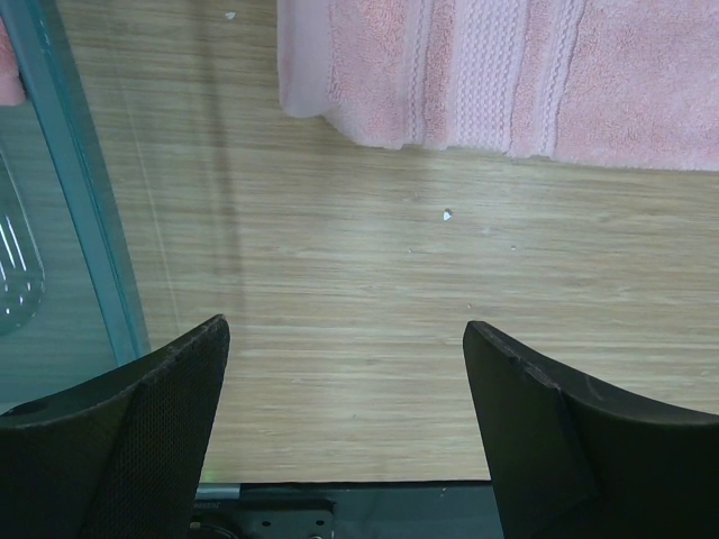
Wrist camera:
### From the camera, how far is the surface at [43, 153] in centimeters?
20.6

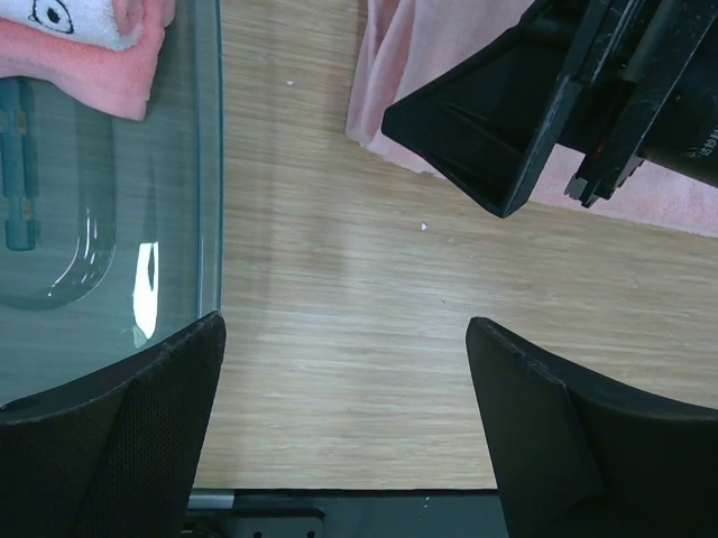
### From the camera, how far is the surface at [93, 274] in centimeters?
29.0

